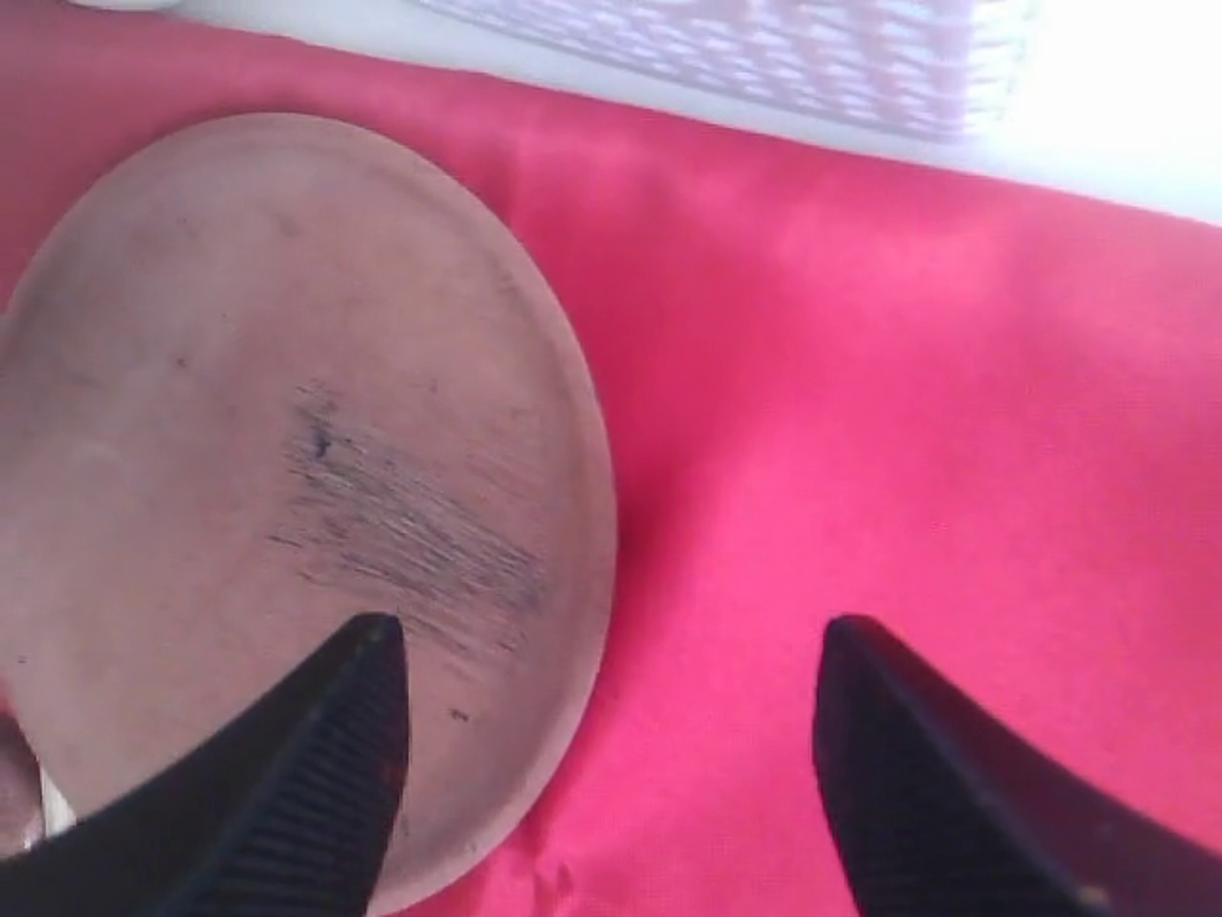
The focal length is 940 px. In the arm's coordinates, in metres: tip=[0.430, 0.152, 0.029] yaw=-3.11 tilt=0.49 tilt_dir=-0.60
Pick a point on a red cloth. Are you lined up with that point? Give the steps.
Red cloth: at (909, 396)
Spot straight below the gripper: (701, 611)
Error right in the picture ≈ 0.031 m
Error up in the picture ≈ 0.037 m
Picture right, in the arm's axes = (cos(yaw), sin(yaw)) = (cos(-3.11), sin(-3.11)) = (-1.000, -0.032)
Picture up, in the arm's axes = (-sin(yaw), cos(yaw)) = (0.032, -1.000)
Move = error right × picture right + error up × picture up = 0.031 × (-1.000, -0.032) + 0.037 × (0.032, -1.000) = (-0.030, -0.038) m
New position = tip + move = (0.430, 0.152) + (-0.030, -0.038) = (0.400, 0.114) m
Length of the move = √((-0.030)² + (-0.038)²) = 0.048 m
Lined up (within 0.02 m)? 0.048 ≥ 0.02, so no
